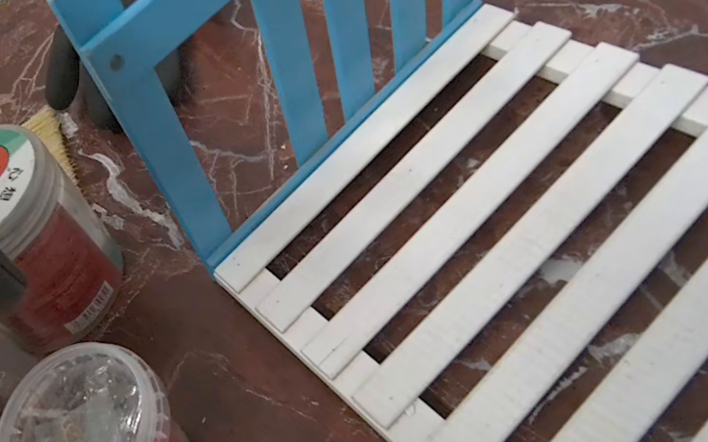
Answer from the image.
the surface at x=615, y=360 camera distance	248 millimeters.
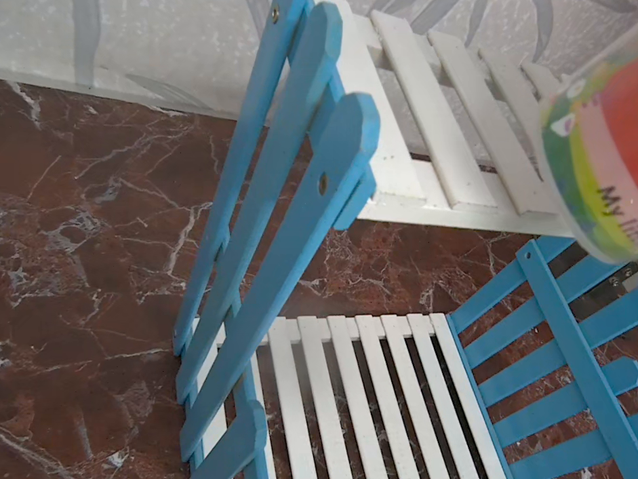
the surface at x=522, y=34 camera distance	639 millimeters.
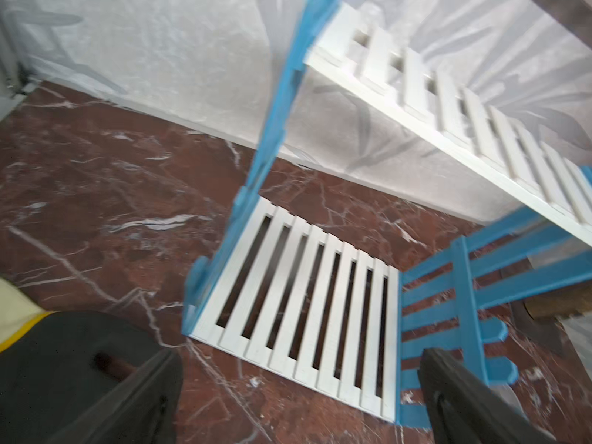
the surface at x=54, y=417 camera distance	205 millimeters.
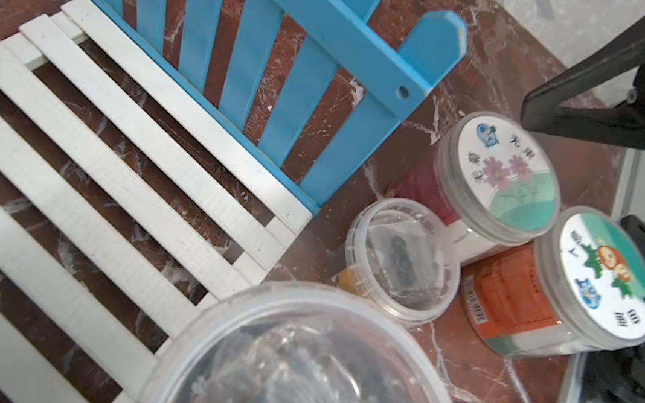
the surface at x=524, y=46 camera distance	499 millimeters.
